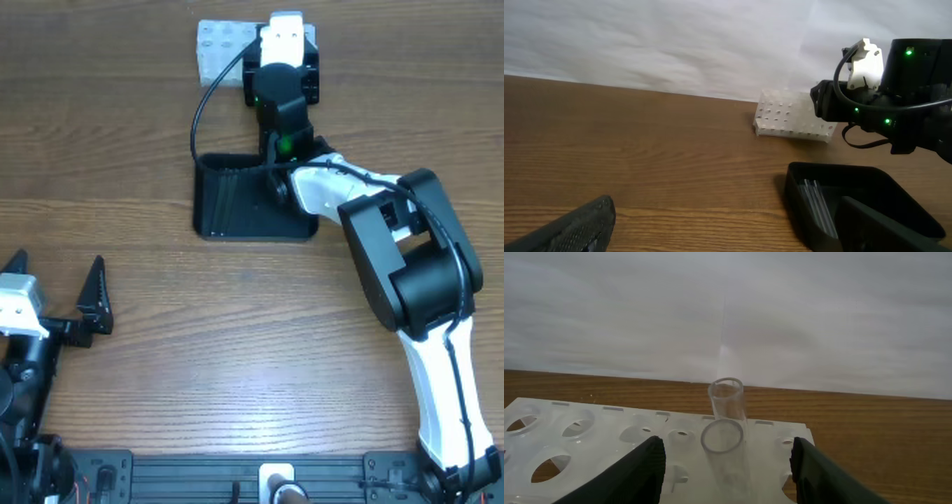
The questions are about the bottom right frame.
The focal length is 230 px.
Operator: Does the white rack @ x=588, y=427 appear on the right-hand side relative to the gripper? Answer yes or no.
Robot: No.
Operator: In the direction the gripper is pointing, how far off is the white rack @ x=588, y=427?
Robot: Roughly 3 centimeters.
